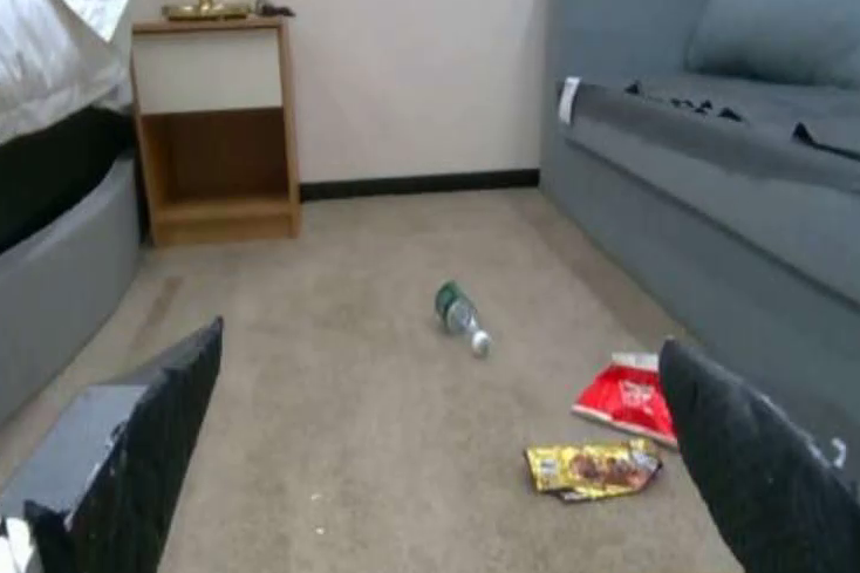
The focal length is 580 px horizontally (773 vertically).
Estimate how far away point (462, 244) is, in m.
1.56
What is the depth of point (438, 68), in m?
1.84
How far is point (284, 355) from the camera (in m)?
1.09
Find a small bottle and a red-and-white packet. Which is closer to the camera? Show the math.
Small bottle: pixel (456, 311), depth ≈ 111.3 cm
Red-and-white packet: pixel (625, 398), depth ≈ 88.7 cm
Depths: 88.7 < 111.3
Answer: red-and-white packet
